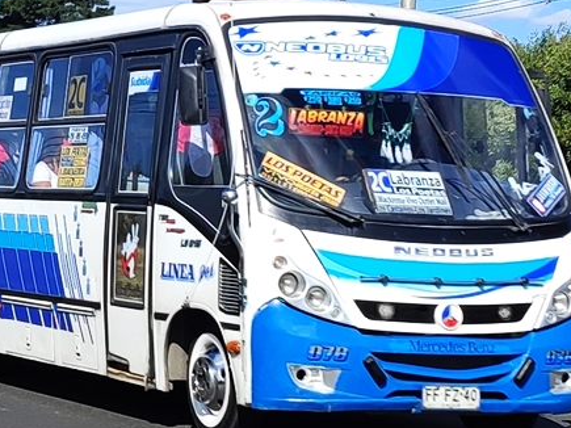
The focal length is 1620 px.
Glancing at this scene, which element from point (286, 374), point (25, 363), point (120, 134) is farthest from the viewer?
point (25, 363)

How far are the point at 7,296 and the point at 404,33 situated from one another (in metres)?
4.38

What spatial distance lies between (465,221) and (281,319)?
1334 mm

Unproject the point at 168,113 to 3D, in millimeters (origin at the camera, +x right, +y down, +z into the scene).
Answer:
(-812, -698, 11229)

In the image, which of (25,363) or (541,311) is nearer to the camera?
(541,311)

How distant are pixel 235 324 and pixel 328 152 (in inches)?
48.0

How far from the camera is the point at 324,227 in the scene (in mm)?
9818

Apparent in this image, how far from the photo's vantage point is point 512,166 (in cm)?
1068

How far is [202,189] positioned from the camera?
10.6m

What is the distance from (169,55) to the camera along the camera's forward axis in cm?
1131

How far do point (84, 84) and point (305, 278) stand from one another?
3.49 meters

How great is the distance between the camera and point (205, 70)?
1064 cm

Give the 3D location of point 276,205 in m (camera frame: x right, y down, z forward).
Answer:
(-0.06, -0.05, 9.91)

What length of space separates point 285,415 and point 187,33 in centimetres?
295

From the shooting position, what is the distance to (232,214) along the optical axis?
1011 centimetres

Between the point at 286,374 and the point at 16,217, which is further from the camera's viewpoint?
the point at 16,217

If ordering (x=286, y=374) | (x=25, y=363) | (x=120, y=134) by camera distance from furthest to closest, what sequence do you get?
(x=25, y=363) → (x=120, y=134) → (x=286, y=374)

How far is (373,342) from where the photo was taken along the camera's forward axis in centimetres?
974

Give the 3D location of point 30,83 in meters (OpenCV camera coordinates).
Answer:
(-2.09, -1.07, 13.27)

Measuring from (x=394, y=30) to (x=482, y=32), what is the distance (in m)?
0.80

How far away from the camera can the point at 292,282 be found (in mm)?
9761

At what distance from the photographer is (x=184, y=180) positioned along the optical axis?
1088cm

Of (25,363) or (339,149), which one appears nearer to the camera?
(339,149)
